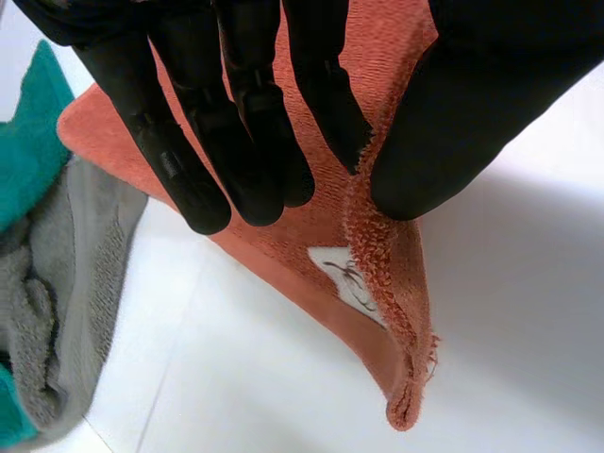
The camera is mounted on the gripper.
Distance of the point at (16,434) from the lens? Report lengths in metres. About 0.309 metres.
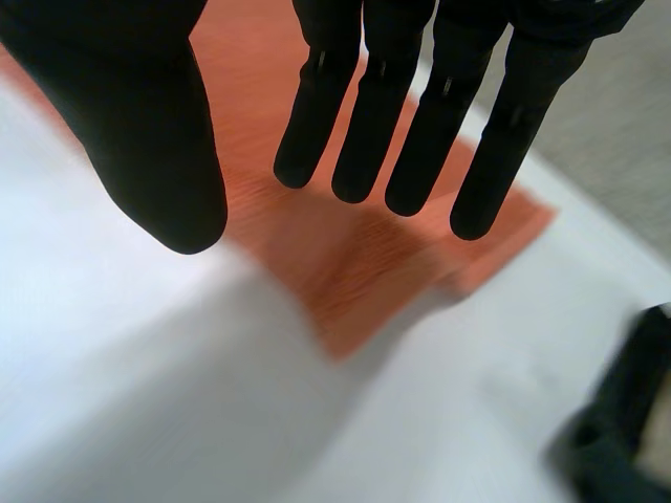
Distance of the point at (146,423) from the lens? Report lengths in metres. About 0.162 metres.
